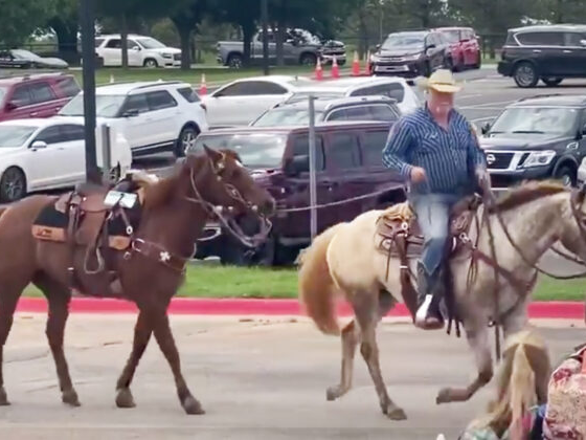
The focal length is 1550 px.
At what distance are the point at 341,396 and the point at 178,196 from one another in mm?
1934

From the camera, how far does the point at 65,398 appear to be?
11.7m

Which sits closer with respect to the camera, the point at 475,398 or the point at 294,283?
the point at 475,398

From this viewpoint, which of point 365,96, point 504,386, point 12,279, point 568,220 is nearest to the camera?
point 504,386

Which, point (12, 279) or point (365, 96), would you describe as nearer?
point (12, 279)

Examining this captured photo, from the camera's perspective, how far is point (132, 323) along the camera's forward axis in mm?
16025

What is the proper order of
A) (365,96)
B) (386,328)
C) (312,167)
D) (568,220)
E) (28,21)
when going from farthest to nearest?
(28,21) → (365,96) → (312,167) → (386,328) → (568,220)

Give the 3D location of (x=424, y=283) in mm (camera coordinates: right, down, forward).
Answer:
(876, 422, 10337)

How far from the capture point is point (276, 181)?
66.1 ft

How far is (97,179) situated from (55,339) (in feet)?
6.50

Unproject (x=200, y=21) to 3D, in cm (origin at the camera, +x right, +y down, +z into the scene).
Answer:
(-433, -927, 7265)

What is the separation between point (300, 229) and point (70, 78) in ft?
68.5

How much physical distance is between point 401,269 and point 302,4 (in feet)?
201

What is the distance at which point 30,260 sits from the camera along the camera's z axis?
11.7m

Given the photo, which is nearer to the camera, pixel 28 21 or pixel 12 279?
pixel 12 279

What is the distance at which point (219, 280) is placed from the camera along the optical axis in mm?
17925

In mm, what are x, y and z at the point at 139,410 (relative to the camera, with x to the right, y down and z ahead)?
(-1127, 1396, 11429)

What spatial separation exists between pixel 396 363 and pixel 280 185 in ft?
23.1

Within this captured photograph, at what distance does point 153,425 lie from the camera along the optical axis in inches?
426

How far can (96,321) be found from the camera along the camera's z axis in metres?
16.2

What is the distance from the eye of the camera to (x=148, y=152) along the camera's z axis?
117ft

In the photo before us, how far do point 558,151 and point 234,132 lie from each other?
785 cm

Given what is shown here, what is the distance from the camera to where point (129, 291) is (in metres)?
11.2
